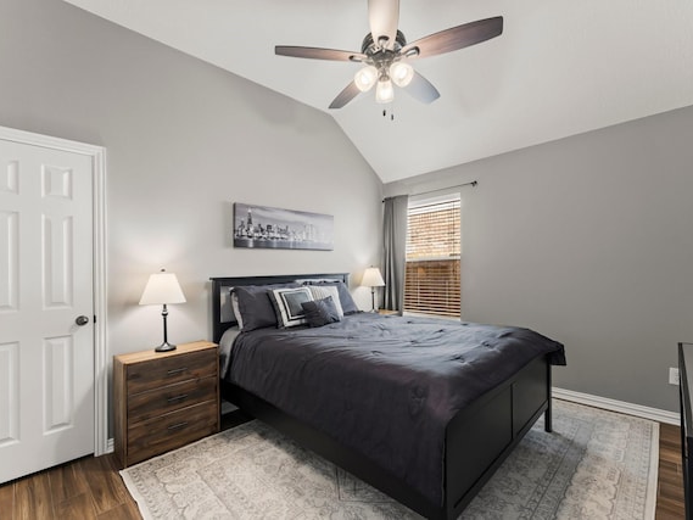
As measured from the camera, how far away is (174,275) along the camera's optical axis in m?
2.63

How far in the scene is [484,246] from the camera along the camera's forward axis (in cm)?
396

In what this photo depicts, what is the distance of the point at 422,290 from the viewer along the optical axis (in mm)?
4617

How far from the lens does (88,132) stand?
2410 mm

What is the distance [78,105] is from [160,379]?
6.79 ft

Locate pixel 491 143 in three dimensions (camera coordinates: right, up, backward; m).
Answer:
(1.64, 1.32, -3.75)

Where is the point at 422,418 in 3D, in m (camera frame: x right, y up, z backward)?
(0.35, -0.73, -1.52)

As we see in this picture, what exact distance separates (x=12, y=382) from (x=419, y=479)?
2.53 m

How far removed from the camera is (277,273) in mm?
3633

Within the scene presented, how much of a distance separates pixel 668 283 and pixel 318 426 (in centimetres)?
315

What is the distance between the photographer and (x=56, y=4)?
2.30 m

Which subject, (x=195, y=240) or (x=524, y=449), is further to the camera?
(x=195, y=240)

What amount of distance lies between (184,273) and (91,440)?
1.37 m

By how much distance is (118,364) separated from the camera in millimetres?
2300

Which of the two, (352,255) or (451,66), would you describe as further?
(352,255)

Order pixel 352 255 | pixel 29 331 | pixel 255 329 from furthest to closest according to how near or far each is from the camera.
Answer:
pixel 352 255, pixel 255 329, pixel 29 331

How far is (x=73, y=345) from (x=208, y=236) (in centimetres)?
130

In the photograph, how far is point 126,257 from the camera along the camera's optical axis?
2.57 meters

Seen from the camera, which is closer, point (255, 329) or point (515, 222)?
point (255, 329)

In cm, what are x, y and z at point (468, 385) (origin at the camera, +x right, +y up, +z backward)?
(59, -61, -162)

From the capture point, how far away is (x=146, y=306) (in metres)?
2.68

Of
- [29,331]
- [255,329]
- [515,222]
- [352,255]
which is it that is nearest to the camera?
[29,331]

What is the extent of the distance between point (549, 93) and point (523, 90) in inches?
9.0
